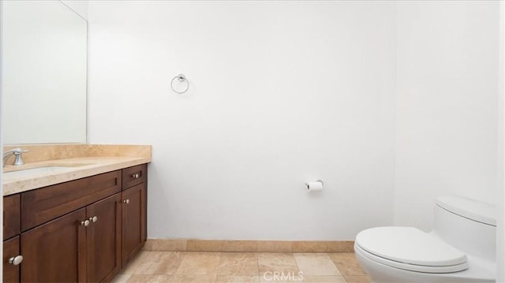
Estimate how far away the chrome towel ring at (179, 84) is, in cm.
218.2
